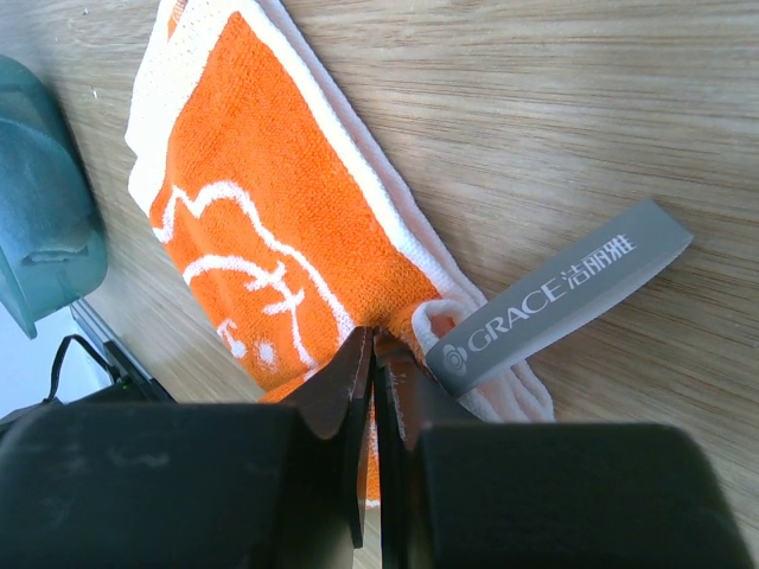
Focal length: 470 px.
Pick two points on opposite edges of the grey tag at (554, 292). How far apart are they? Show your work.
Real size: about 1.5 cm
Edges: (539, 268), (577, 327)
Apparent size = sqrt((577 - 539)^2 + (327 - 268)^2) = 70 px
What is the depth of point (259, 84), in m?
0.146
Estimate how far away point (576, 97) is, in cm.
9.1
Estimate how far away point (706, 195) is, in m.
0.081
